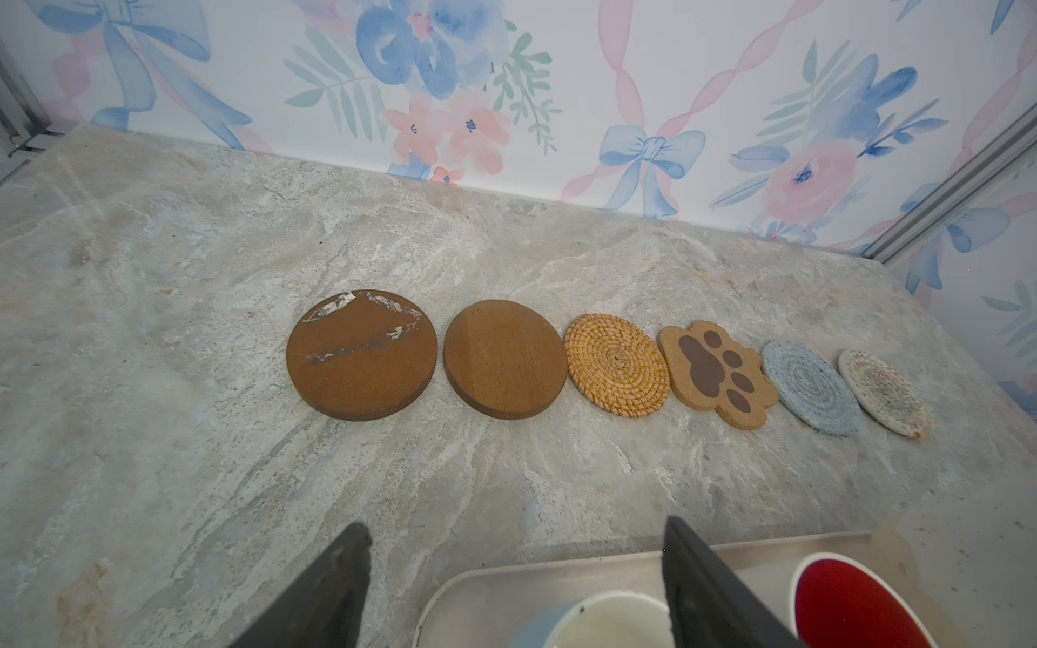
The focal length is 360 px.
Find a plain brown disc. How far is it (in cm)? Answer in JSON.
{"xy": [505, 359], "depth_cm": 30.6}
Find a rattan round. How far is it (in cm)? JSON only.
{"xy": [617, 365], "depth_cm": 34.0}
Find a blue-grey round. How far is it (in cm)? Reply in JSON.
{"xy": [810, 386], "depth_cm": 38.6}
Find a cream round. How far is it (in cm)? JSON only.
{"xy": [883, 390], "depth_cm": 41.1}
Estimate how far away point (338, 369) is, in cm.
26.5
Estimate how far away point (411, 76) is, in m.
0.39
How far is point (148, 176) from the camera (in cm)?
34.6
